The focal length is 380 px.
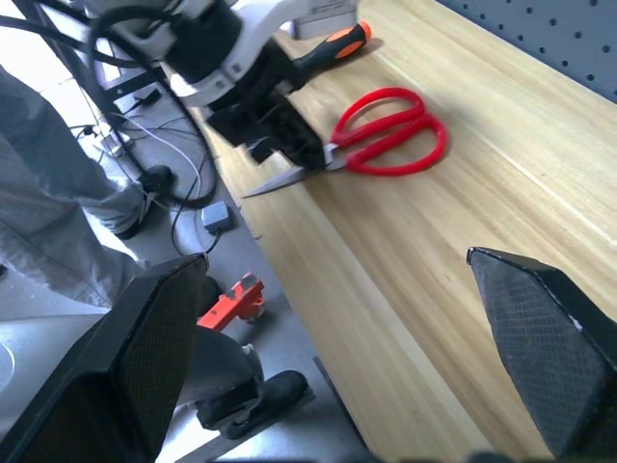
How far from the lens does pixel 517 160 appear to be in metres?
0.278

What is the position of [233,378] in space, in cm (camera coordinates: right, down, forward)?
(-8.6, 17.8, 45.7)

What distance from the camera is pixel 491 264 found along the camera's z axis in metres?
0.093

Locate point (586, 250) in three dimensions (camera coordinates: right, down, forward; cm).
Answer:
(17.7, 1.2, 23.5)

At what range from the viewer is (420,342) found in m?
0.224

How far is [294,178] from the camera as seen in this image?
30.3cm

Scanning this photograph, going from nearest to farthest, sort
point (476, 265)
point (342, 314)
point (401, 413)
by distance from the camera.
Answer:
point (476, 265), point (401, 413), point (342, 314)

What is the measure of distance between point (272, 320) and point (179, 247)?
361 mm

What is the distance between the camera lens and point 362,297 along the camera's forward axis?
0.801 ft

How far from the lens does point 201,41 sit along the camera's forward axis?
191 mm

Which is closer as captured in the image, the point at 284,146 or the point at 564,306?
the point at 564,306

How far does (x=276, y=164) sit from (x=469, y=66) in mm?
196

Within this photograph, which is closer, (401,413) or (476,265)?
(476,265)

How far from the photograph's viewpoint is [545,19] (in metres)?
0.308

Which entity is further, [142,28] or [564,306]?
[142,28]

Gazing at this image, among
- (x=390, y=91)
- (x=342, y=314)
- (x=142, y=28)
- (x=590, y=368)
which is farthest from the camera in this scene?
(x=390, y=91)

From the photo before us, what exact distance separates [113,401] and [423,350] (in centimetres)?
19.4

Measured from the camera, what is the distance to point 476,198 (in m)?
0.267

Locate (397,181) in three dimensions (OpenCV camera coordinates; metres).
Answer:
(0.070, -0.037, 0.286)

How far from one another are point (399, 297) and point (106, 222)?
39.25 inches

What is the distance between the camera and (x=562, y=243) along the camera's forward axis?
24.0 centimetres

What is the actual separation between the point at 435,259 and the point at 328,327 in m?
0.083

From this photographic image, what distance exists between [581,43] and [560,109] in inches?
2.03
